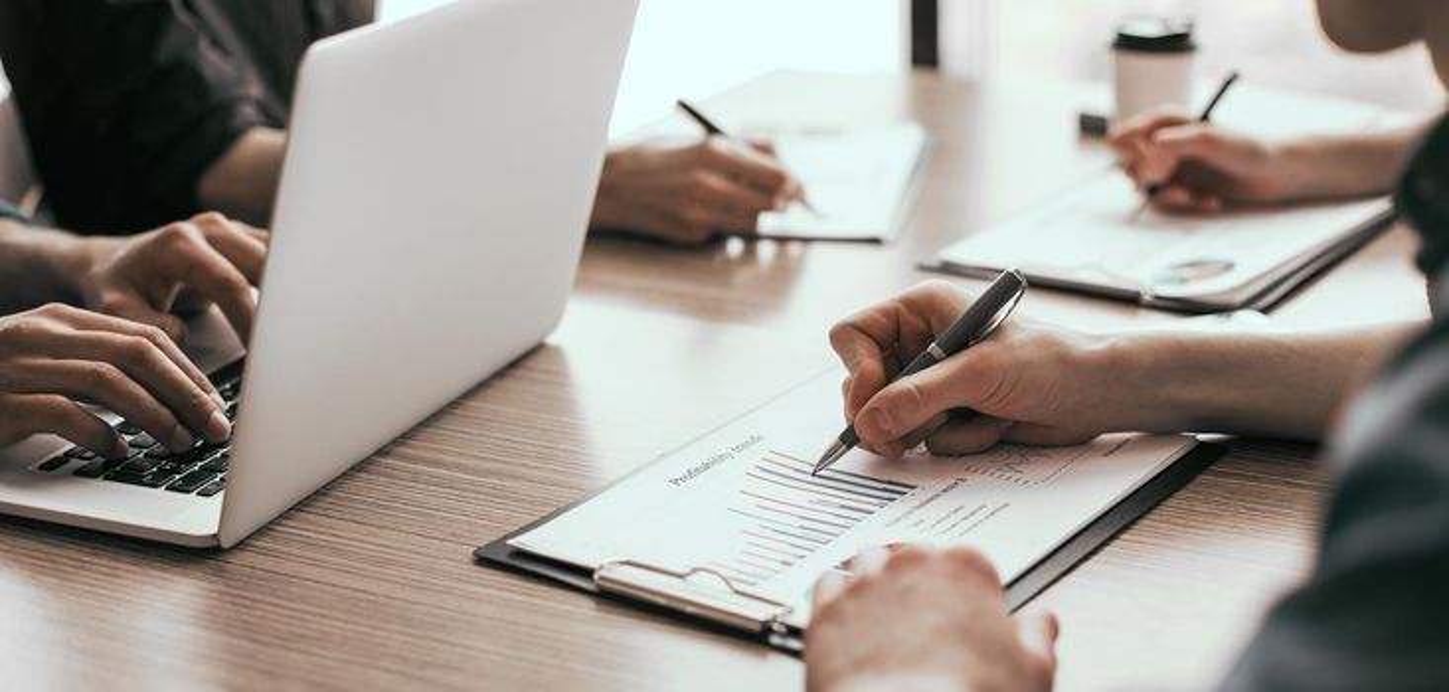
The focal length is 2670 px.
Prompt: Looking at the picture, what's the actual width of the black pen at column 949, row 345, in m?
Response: 0.011

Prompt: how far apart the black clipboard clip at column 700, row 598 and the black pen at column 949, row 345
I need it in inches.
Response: 8.2

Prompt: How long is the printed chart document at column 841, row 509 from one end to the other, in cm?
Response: 31.3

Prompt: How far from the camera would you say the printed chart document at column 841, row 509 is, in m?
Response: 1.219

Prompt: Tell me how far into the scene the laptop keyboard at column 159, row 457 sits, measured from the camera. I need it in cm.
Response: 129.1

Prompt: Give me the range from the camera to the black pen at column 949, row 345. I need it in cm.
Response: 127.4

